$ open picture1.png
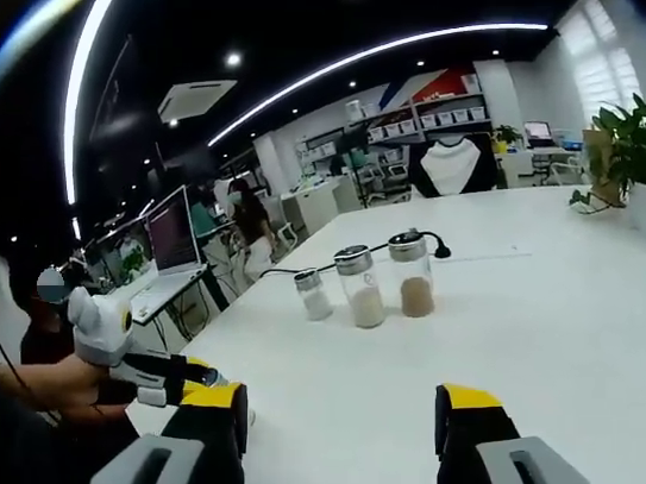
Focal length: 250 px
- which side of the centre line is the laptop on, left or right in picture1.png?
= left
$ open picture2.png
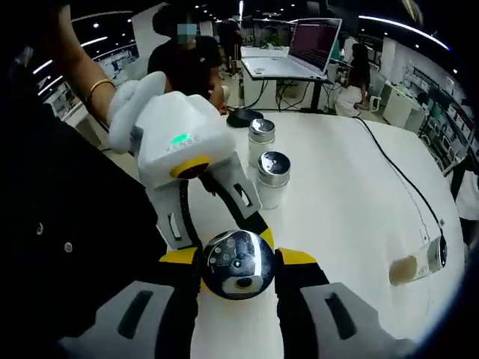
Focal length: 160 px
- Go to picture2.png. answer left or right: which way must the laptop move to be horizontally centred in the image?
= left
